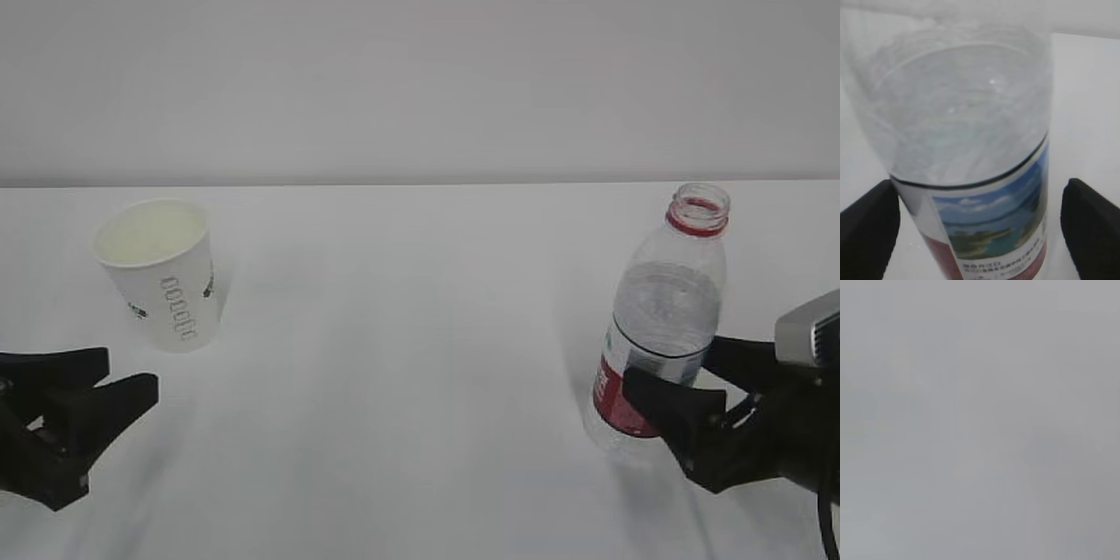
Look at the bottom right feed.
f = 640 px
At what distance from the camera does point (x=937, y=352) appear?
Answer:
It's roughly 36.2 cm from the lens.
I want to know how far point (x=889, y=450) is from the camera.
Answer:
Estimated at 29.5 cm.
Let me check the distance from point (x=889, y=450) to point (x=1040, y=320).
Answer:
My estimate is 15.2 cm.
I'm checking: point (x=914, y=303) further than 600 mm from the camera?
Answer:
no
